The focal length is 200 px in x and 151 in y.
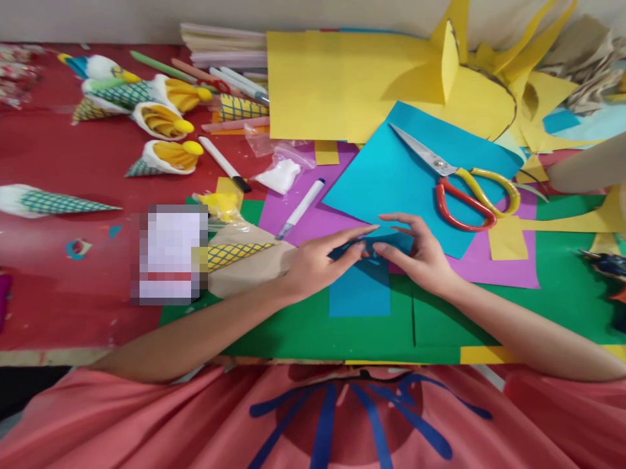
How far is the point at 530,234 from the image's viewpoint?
0.224 metres

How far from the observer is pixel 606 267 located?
0.622 ft

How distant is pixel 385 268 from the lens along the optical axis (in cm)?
25.3

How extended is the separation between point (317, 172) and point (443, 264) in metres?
0.231

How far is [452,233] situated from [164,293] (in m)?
0.379

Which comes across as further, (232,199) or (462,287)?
(232,199)

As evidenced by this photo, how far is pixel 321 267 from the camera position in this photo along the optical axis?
0.679 ft

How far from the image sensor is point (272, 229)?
295 millimetres

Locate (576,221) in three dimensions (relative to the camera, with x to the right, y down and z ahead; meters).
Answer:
(0.360, -0.024, 0.212)

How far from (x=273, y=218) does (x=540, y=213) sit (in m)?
0.374

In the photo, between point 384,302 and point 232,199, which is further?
point 232,199

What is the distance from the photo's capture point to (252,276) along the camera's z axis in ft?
0.924

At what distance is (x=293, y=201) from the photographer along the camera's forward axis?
29.5cm

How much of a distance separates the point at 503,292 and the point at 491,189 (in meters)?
0.186

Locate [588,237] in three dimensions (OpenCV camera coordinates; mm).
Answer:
(376, 5, 208)

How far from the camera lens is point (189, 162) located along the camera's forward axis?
0.312 metres

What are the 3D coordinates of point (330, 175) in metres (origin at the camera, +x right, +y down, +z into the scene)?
(0.027, -0.111, 0.291)

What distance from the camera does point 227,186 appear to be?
0.317 metres

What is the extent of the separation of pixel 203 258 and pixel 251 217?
88mm

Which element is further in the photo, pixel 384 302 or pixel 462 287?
pixel 384 302

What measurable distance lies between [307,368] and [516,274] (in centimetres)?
30.8
